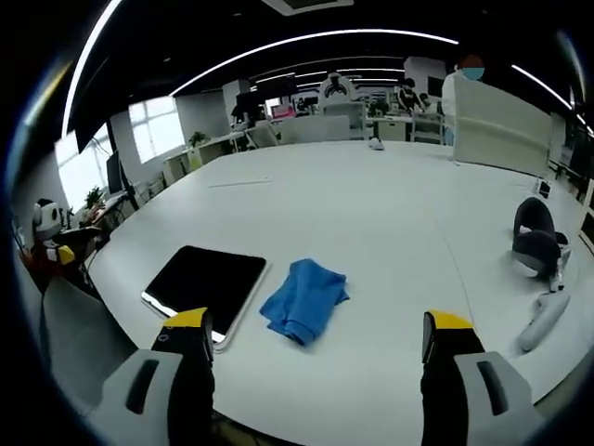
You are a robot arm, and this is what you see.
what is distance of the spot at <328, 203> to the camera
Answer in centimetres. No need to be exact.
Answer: 44 centimetres
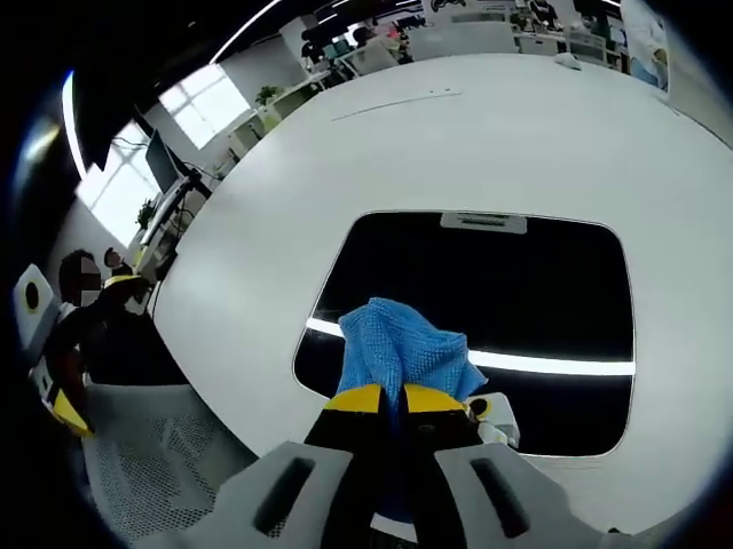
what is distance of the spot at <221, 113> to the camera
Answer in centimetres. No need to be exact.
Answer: 316 centimetres
